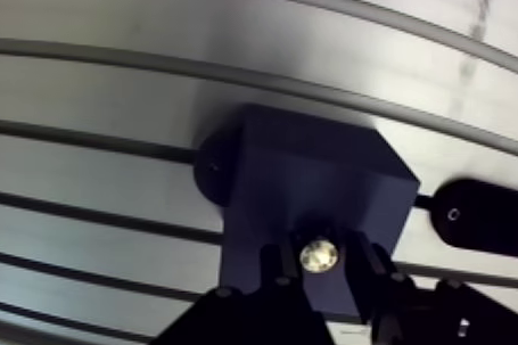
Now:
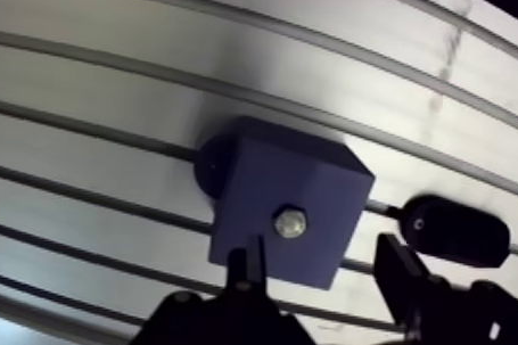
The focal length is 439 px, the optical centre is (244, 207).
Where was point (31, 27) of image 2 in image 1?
out of view
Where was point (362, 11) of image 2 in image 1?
out of view
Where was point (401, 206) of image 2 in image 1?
[431, 194]
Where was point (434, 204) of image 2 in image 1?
[469, 189]
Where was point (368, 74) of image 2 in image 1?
[383, 38]
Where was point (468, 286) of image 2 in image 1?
[508, 276]
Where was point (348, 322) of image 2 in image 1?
hidden
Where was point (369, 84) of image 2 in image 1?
[386, 50]
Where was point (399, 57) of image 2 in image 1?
[420, 14]
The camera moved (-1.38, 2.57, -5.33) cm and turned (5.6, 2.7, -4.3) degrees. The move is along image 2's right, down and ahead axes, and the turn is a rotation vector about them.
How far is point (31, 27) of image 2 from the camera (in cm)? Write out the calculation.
In image 1: out of view, so can't triangulate
Estimated depth ≈ 25.8 cm
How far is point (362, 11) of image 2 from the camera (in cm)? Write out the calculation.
In image 1: out of view, so can't triangulate
Estimated depth ≈ 25.8 cm
